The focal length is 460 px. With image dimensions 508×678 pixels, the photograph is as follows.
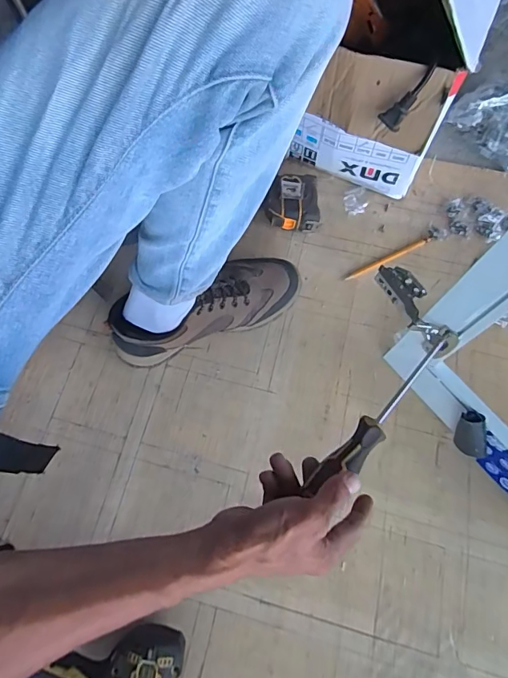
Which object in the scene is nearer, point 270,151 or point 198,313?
point 270,151

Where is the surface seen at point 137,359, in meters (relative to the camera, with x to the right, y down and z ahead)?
(-0.148, 0.020, 0.580)

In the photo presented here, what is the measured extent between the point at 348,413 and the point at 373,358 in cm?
8.1

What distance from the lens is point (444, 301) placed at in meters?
0.45

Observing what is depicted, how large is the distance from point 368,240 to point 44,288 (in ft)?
1.62

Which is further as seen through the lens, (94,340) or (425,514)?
(94,340)

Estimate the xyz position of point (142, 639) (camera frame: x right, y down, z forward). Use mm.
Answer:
(-109, 284, 479)

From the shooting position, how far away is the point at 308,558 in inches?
14.00

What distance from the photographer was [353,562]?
1.800ft

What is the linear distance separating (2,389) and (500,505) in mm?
541

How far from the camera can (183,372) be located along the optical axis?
1.990ft

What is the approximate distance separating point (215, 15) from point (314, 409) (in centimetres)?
46.6

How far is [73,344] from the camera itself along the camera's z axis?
2.029 feet

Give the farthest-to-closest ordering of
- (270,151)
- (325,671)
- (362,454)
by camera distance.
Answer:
(325,671) > (362,454) > (270,151)

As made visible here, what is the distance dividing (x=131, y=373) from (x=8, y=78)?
1.326 ft

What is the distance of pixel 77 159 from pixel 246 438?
409 mm

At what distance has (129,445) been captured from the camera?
1.904ft

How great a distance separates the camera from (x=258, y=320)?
1.971 ft

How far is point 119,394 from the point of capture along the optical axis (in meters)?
0.60

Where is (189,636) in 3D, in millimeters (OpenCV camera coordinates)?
(-69, 305, 522)

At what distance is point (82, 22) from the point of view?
233mm

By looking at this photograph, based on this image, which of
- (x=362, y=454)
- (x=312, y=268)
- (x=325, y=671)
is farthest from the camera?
(x=312, y=268)
